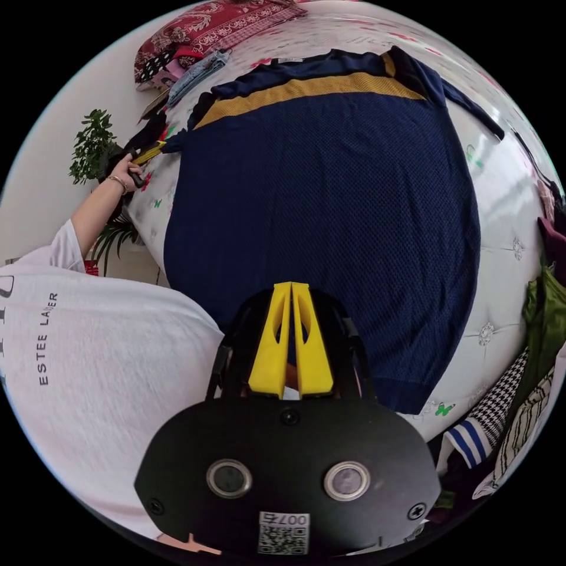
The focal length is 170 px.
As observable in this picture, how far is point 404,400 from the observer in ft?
0.549

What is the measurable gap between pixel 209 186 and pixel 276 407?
1.169ft

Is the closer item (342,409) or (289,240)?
(342,409)

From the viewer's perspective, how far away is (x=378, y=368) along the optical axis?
18.4 centimetres

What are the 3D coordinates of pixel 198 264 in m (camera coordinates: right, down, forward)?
(-0.162, -0.046, 0.289)

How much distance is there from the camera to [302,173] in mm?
197

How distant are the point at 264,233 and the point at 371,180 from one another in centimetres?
16.4

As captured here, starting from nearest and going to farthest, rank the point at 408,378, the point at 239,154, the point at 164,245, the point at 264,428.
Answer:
the point at 264,428
the point at 408,378
the point at 239,154
the point at 164,245

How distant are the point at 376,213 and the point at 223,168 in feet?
0.905

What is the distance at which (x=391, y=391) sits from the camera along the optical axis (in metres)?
0.175

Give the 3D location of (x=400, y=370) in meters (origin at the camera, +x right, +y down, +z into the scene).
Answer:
(0.155, 0.109, 0.171)

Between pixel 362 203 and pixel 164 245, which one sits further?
pixel 164 245

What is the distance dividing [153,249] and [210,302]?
297 mm

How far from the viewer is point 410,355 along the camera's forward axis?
16.6 centimetres

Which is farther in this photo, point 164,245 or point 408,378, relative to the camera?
point 164,245

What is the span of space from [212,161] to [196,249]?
187 millimetres

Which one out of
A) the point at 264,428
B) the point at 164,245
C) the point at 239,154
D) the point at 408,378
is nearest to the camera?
the point at 264,428

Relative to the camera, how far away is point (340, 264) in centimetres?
19.4

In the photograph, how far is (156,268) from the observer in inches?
74.65

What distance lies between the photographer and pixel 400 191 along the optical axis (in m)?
0.153

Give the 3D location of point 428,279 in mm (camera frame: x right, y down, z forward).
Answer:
(173, -10, 153)

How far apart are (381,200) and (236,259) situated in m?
0.222

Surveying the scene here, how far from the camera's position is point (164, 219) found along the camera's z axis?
34.8 centimetres
